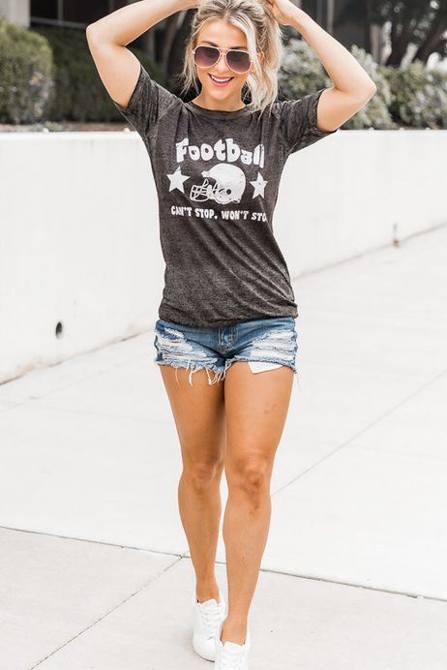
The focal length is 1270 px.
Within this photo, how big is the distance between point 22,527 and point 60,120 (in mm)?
9354

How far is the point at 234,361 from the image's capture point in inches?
139

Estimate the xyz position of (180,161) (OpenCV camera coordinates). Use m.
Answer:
(-0.12, -0.48, 3.48)

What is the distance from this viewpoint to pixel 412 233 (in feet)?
50.1

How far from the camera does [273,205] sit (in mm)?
3559

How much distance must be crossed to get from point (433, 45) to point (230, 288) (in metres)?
24.2

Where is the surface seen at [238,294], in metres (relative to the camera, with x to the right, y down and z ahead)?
(0.04, -0.11, 3.49)

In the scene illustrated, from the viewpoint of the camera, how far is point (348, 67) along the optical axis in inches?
140

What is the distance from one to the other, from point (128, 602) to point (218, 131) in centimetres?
166

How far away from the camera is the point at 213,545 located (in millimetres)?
3811

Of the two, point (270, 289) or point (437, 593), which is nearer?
point (270, 289)

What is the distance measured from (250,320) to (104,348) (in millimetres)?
5149

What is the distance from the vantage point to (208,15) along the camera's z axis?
3.50 metres

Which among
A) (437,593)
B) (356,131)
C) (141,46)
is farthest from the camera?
(141,46)

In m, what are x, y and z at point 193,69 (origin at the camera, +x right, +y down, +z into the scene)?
(-0.09, -0.77, 3.68)

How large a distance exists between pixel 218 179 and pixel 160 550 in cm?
181

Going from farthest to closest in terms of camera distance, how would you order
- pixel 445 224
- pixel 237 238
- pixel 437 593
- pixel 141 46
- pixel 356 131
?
pixel 141 46
pixel 445 224
pixel 356 131
pixel 437 593
pixel 237 238

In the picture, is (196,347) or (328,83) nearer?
(196,347)

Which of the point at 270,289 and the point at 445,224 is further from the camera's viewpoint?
the point at 445,224

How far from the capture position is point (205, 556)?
12.5ft

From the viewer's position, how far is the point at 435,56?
32513mm

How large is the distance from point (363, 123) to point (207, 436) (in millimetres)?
11139

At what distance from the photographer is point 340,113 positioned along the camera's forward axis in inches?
139
